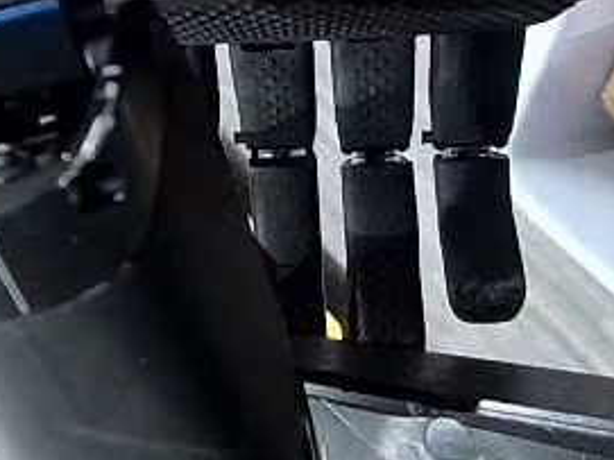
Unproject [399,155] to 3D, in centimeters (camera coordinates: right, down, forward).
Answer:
(2.0, -1.6, 14.6)

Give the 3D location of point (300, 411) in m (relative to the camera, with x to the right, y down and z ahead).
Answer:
(-0.001, 0.022, 0.083)

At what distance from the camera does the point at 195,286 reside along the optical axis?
2.47 inches

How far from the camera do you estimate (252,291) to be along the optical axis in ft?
0.237

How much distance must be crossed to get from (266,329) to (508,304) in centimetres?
7.6

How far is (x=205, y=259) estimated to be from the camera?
0.064 metres

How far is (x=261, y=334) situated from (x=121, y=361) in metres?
0.017

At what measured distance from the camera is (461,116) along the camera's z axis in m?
0.139

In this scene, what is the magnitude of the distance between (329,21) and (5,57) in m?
0.042

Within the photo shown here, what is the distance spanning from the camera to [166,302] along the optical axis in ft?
0.197

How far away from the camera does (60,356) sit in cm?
5.9

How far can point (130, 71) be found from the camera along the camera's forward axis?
5.6cm

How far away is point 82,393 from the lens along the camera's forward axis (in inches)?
2.41

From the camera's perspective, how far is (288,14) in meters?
0.078

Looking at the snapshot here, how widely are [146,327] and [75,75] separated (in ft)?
0.073

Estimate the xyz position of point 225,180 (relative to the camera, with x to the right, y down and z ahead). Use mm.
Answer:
(-9, -5, 70)
